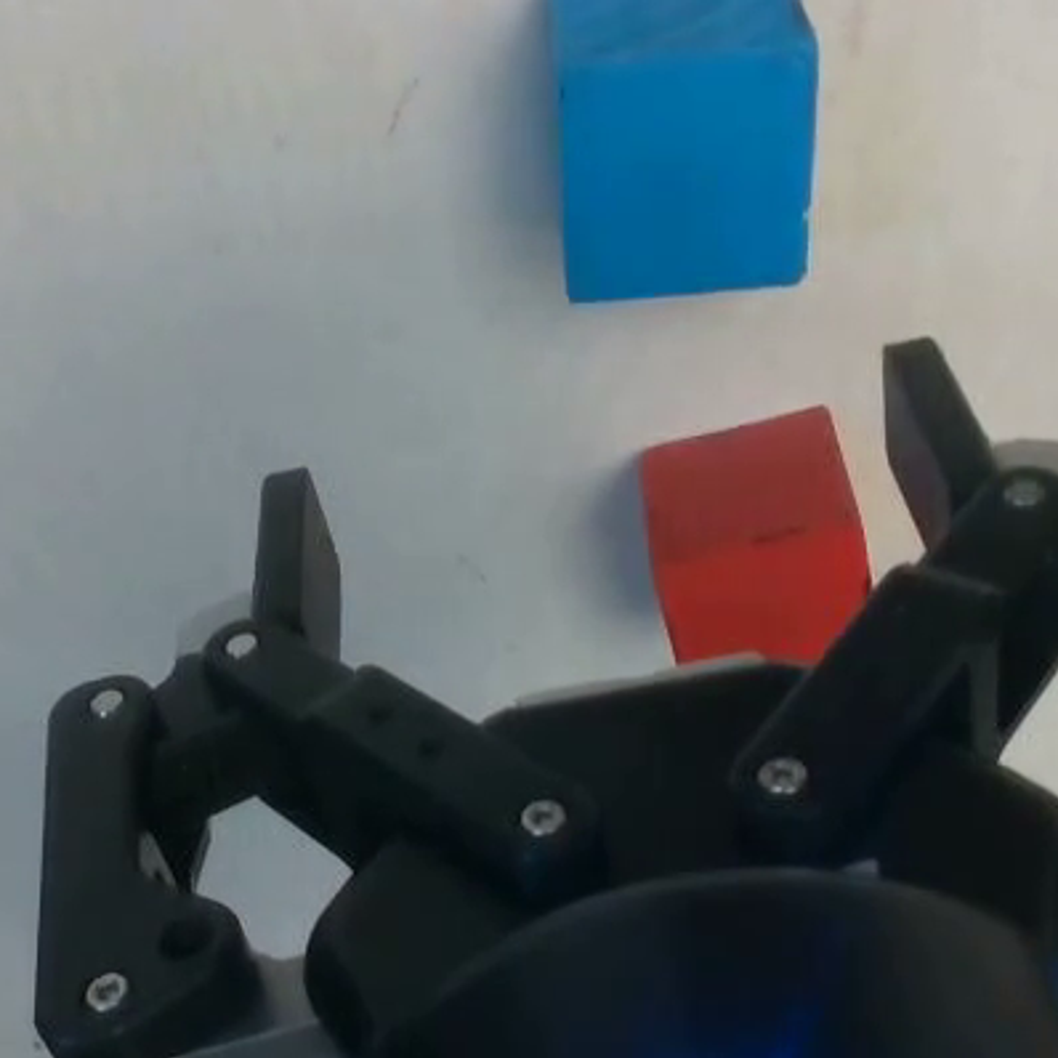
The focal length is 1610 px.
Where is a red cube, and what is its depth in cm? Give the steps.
Position in the image: (758, 532)
Opposite edges: (652, 572), (859, 523)
Span in pixels = √((859 - 652)² + (572 - 523)²) = 213 px
Actual span ≈ 4.8 cm
Distance from the camera = focal length · actual span / span in pixels = 1610 · 4.8 / 213 = 36.3 cm
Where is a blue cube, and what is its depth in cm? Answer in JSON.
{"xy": [684, 147], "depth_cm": 31.3}
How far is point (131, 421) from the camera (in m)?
0.418
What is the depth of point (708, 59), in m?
0.303
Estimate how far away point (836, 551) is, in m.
0.375
